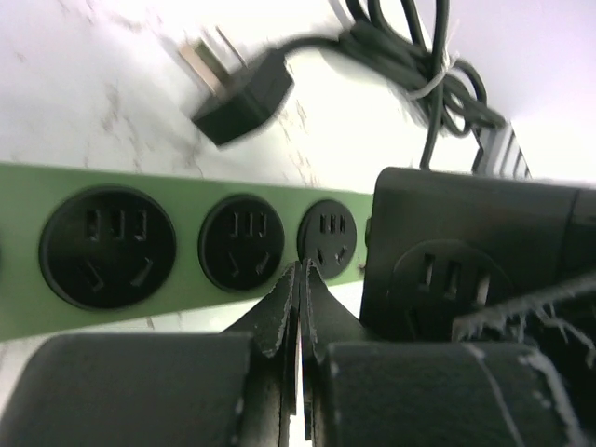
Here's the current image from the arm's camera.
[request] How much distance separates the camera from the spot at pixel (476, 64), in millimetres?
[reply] 353 mm
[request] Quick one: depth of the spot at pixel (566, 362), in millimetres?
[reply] 61 mm
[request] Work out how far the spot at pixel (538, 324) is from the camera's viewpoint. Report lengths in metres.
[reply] 0.064 m
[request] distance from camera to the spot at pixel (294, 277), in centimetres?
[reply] 12.3 cm
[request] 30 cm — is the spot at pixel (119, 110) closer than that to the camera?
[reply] yes
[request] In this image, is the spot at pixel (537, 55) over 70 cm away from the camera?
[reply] no
